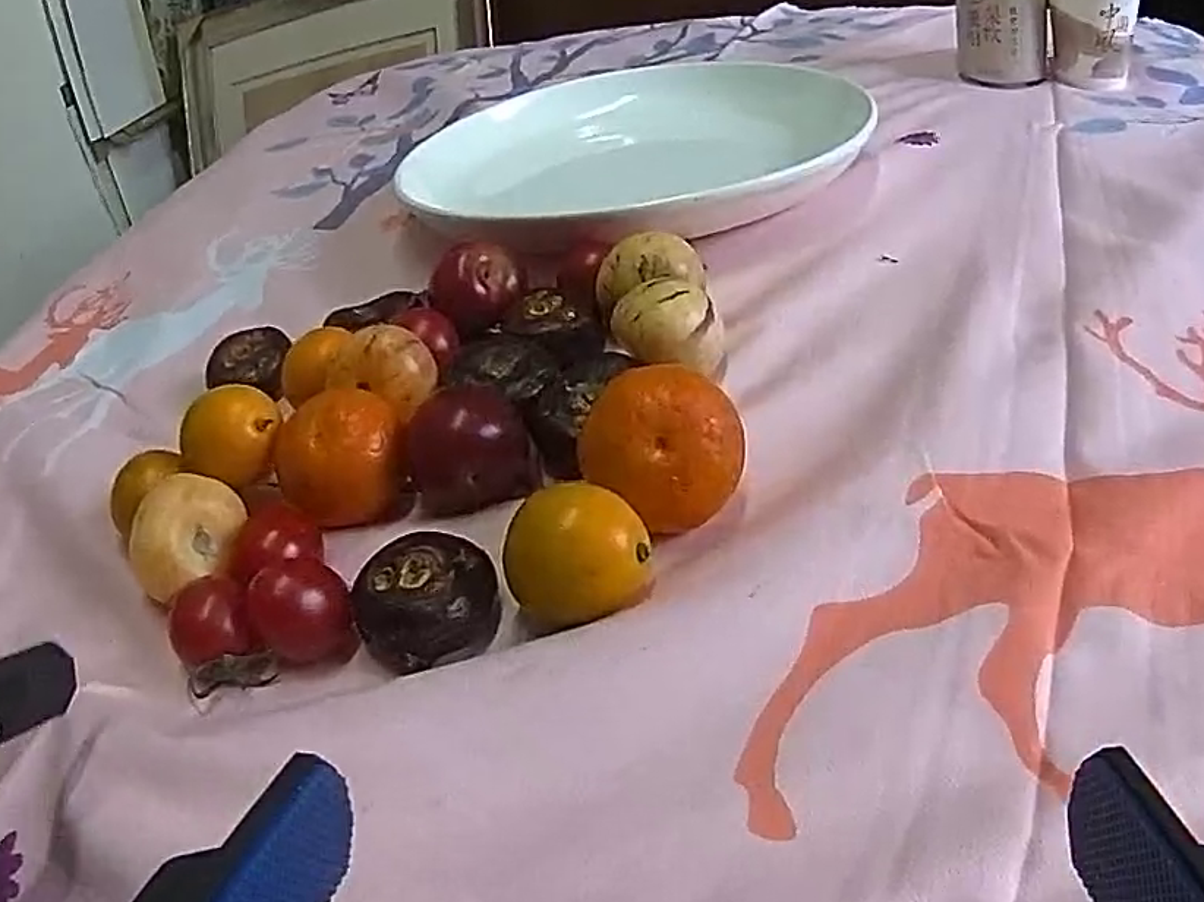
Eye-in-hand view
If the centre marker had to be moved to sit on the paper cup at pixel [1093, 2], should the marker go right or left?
right
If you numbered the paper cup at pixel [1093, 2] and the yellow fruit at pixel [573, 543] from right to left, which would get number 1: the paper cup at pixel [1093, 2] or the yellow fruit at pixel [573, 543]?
the paper cup
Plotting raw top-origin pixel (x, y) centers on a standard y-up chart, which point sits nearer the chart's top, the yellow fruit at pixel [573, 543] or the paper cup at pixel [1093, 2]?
the yellow fruit
